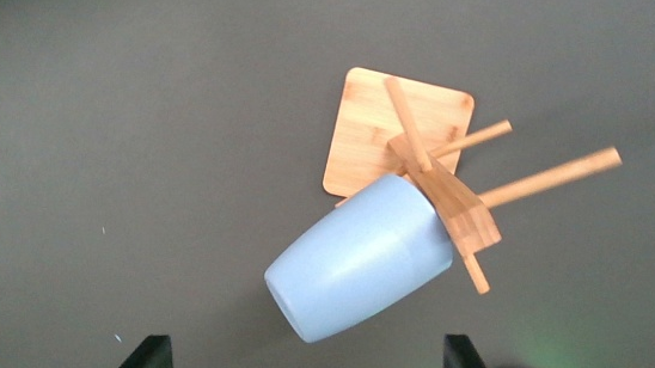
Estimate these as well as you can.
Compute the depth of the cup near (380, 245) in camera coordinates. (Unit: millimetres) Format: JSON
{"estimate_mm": 279}
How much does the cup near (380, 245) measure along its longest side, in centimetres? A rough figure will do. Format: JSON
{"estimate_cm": 11}
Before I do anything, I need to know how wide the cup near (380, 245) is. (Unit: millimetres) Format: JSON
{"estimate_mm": 70}
